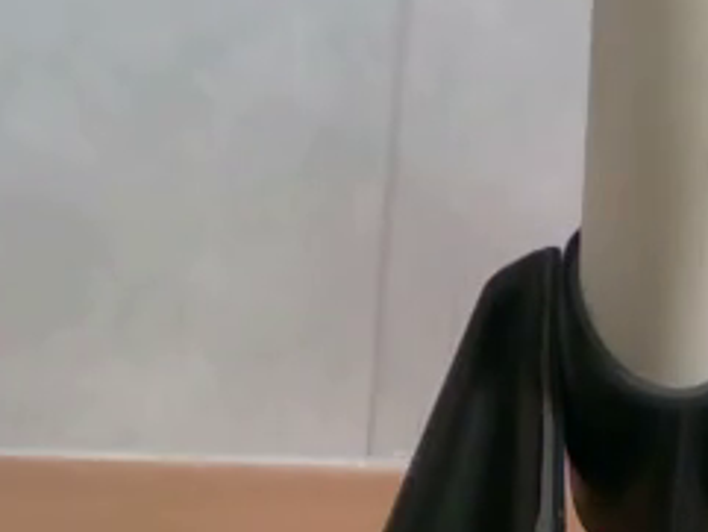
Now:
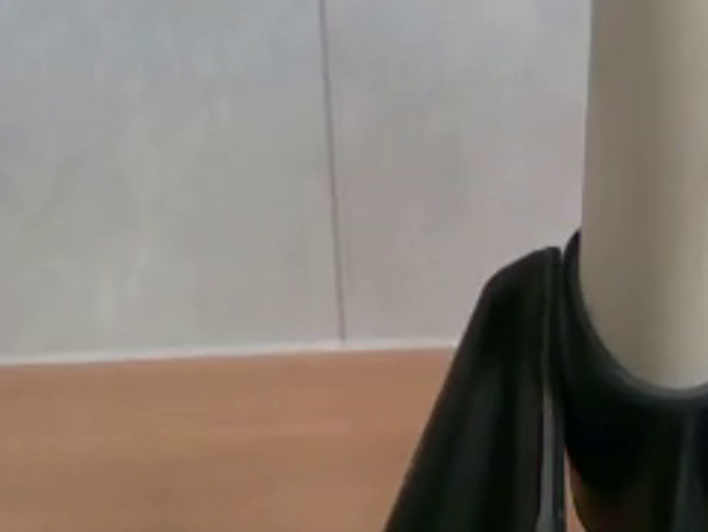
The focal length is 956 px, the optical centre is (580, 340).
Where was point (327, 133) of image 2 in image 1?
[381, 270]
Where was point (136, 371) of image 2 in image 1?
[180, 475]
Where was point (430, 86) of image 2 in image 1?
[480, 236]
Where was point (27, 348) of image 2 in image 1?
[75, 442]
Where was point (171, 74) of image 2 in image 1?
[249, 209]
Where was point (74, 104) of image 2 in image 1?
[157, 228]
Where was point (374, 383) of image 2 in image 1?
hidden
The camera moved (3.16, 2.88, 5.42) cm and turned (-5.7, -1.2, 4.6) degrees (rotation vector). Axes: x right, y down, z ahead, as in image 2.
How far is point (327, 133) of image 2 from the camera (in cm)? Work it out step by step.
Match in image 1: (381, 270)
Lens distortion: small
Corrected for the turn = (381, 270) rotated by (5.7, 1.2, -4.6) degrees = (391, 190)
Parallax in x = 391 - 327 = 64 px
Pixels from centre = 391 - 580 = -189 px
Depth = (focal length · move right - pixels from centre · move ahead) / parallax = (956 · 3.16 - (-189) · 5.42) / 64 = (3020.96 - (-1024.38)) / 64 = 4045.34 / 64 = 63.2 cm
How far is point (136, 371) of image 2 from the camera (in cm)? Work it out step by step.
Match in image 1: (180, 475)
Lens distortion: small
Corrected for the turn = (180, 475) rotated by (5.7, 1.2, -4.6) degrees = (215, 409)
Parallax in x = 215 - 136 = 79 px
Pixels from centre = 215 - 580 = -365 px
Depth = (focal length · move right - pixels from centre · move ahead) / parallax = (956 · 3.16 - (-365) · 5.42) / 79 = (3020.96 - (-1978.3)) / 79 = 4999.26 / 79 = 63.3 cm
